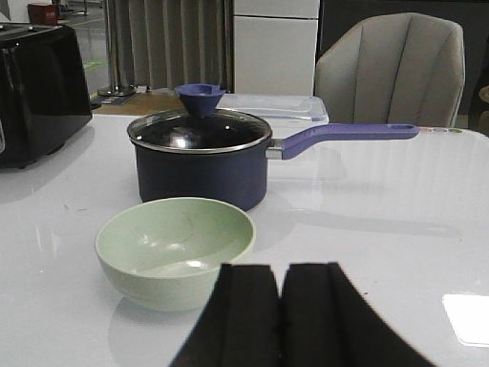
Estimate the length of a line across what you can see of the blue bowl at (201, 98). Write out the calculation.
Actual size ≈ 4.3 cm
Edges: (200, 83), (200, 117)
Size in the image = 117 - 83 = 34 px
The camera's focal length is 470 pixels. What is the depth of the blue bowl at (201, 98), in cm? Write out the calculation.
Depth = focal length · actual size / size in the image = 470 · 4.3 / 34 = 59.4 cm
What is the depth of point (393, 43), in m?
1.663
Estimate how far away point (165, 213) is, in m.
0.469
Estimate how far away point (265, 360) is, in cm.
8.0
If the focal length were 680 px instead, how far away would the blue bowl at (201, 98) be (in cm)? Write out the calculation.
Depth = focal length · actual size / size in the image = 680 · 4.3 / 34 = 86.0 cm
